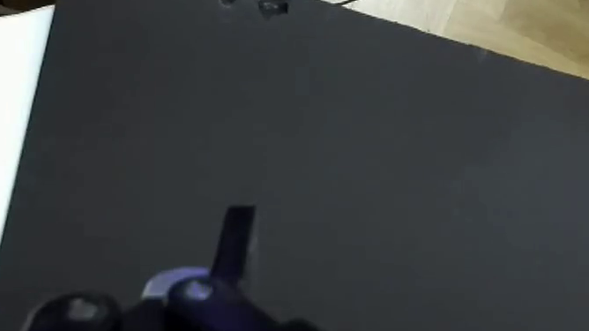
Query: In this picture, how far from the camera is point (108, 114), in cm? A rough figure will do.
Result: 47 cm
Query: Point (112, 5) and point (168, 176): distance, in cm? A rough figure will do.
Result: 13 cm
Query: From the camera, how far is point (168, 176), in cm? A rough figure will do.
Result: 48 cm
